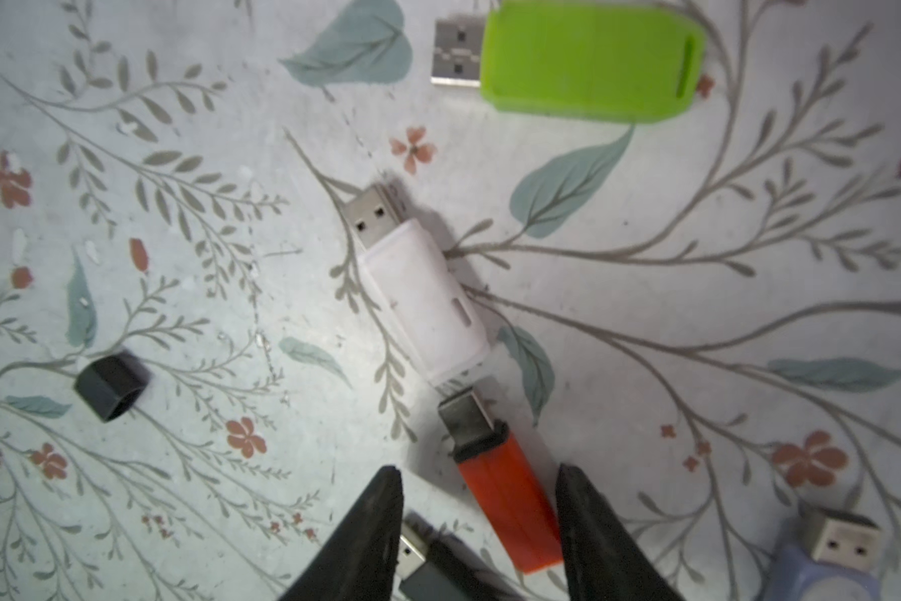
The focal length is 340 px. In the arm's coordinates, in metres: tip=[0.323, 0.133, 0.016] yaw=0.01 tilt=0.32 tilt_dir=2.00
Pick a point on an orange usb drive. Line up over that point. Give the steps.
Orange usb drive: pixel (504, 505)
Where the gripper would land: (481, 488)
Gap right in the picture: about 0.007 m
Gap up in the picture: about -0.002 m
Picture right, in the arm's axes = (cos(yaw), sin(yaw)) = (cos(0.01), sin(0.01)) = (1.000, 0.010)
Picture up, in the arm's axes = (-sin(yaw), cos(yaw)) = (-0.010, 1.000)
Move = gap right * picture right + gap up * picture up = 0.007 * (1.000, 0.010) + (-0.002) * (-0.010, 1.000) = (0.007, -0.002) m
Target = tip + move = (0.323, 0.133) + (0.007, -0.002) = (0.330, 0.131) m
Distance to move = sqrt(0.007^2 + (-0.002)^2) = 0.007 m
Lined up already (within 0.02 m)? 0.007 < 0.02, so yes
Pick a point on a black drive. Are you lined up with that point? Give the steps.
Black drive: pixel (434, 570)
Where the gripper would land: (481, 488)
Gap right in the picture: about -0.014 m
Gap up in the picture: about -0.029 m
Picture right, in the arm's axes = (cos(yaw), sin(yaw)) = (cos(0.01), sin(0.01)) = (1.000, 0.010)
Picture up, in the arm's axes = (-sin(yaw), cos(yaw)) = (-0.010, 1.000)
Move = gap right * picture right + gap up * picture up = -0.014 * (1.000, 0.010) + (-0.029) * (-0.010, 1.000) = (-0.014, -0.029) m
Target = tip + move = (0.323, 0.133) + (-0.014, -0.029) = (0.309, 0.104) m
Distance to move = sqrt((-0.014)^2 + (-0.029)^2) = 0.032 m
Lined up (within 0.02 m)? 0.032 >= 0.02, so no
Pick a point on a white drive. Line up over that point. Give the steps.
White drive: pixel (423, 298)
Where the gripper would land: (481, 488)
Gap right in the picture: about -0.014 m
Gap up in the picture: about 0.051 m
Picture right, in the arm's axes = (cos(yaw), sin(yaw)) = (cos(0.01), sin(0.01)) = (1.000, 0.010)
Picture up, in the arm's axes = (-sin(yaw), cos(yaw)) = (-0.010, 1.000)
Move = gap right * picture right + gap up * picture up = -0.014 * (1.000, 0.010) + 0.051 * (-0.010, 1.000) = (-0.015, 0.051) m
Target = tip + move = (0.323, 0.133) + (-0.015, 0.051) = (0.308, 0.184) m
Distance to move = sqrt((-0.015)^2 + 0.051^2) = 0.053 m
Lined up already (within 0.02 m)? 0.053 >= 0.02, so no
